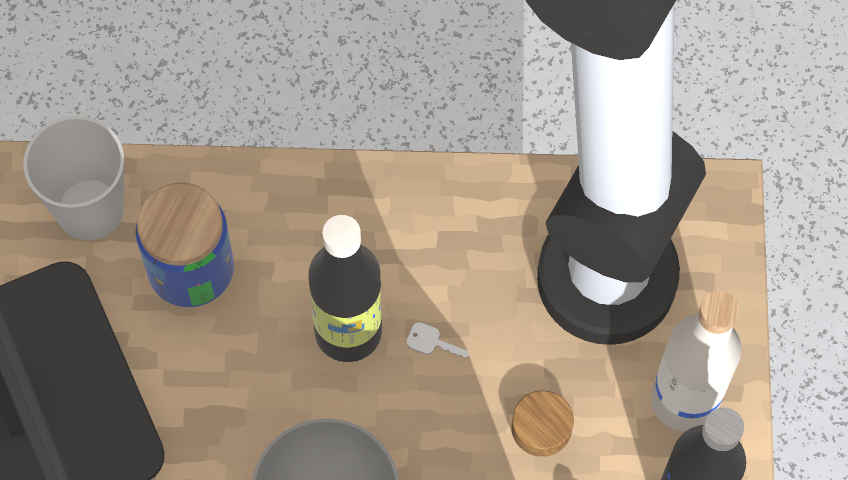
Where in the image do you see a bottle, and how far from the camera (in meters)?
(709,450), 1.715 meters

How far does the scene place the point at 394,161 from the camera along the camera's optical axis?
2.03m

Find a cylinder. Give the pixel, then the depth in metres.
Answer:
(542, 423), 1.910 metres

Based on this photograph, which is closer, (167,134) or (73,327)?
(73,327)

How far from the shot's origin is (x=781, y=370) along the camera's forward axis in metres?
2.89

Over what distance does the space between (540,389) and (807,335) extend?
1039 millimetres

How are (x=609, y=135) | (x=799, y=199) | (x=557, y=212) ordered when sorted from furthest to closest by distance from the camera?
(x=799, y=199)
(x=557, y=212)
(x=609, y=135)

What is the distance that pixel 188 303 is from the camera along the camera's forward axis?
1.96 metres

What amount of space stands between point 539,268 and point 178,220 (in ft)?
1.06

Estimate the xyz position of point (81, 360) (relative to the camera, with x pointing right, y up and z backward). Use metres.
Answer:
(-0.300, -0.106, -1.943)

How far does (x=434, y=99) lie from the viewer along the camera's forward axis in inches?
119.27

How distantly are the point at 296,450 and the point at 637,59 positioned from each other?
1.780 feet

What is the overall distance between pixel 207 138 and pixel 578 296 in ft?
3.81

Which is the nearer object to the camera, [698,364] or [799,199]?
[698,364]

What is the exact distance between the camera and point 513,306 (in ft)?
6.49

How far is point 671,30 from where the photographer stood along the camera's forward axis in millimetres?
1546

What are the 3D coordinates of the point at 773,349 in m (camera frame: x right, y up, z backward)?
(0.457, -0.143, -2.899)

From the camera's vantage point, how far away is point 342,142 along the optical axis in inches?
118.28

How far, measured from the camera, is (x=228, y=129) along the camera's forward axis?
3.01 m
